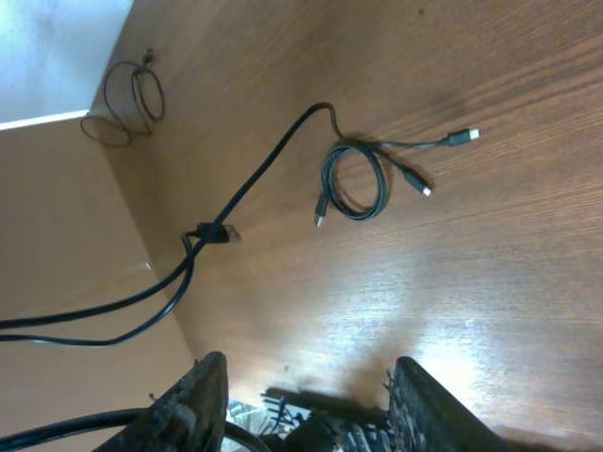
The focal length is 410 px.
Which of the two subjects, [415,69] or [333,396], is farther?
[333,396]

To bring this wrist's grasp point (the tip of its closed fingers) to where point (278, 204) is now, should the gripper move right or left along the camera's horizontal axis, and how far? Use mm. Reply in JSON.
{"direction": "left", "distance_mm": 35}

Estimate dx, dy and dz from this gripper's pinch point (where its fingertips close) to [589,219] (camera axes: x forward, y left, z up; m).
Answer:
(0.200, -0.212, 0.040)

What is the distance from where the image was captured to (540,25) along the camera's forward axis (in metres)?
0.277

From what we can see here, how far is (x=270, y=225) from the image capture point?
612mm

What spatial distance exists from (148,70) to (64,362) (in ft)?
2.243

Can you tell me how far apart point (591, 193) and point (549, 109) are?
6.8cm

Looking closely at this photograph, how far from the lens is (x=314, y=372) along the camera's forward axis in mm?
664

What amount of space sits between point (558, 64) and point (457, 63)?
75 mm

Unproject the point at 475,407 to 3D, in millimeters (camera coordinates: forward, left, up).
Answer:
(438, -191, -199)

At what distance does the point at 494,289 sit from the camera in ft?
1.226

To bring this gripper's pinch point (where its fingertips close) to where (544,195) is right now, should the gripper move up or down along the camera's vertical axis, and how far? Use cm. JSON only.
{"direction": "up", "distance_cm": 5.9}

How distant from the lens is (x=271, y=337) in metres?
0.736

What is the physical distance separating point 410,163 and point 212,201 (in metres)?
0.420

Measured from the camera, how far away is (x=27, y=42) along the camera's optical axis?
2.278ft

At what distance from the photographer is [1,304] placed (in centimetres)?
90.0

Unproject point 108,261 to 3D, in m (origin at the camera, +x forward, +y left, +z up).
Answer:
(1.025, 0.479, -0.089)

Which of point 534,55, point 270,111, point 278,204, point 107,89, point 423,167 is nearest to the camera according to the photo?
point 534,55

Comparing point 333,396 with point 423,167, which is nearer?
point 423,167

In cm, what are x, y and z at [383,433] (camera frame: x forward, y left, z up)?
(55.5, -11.4, -28.6)

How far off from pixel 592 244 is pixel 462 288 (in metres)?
0.126

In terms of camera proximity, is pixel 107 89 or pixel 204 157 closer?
pixel 204 157

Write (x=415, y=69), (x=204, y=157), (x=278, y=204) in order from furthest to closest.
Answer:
1. (x=204, y=157)
2. (x=278, y=204)
3. (x=415, y=69)

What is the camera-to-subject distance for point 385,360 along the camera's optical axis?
0.524 metres

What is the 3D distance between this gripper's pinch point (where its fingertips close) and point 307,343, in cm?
57.9

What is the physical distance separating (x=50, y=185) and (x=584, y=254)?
1065 mm

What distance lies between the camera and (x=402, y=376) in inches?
3.28
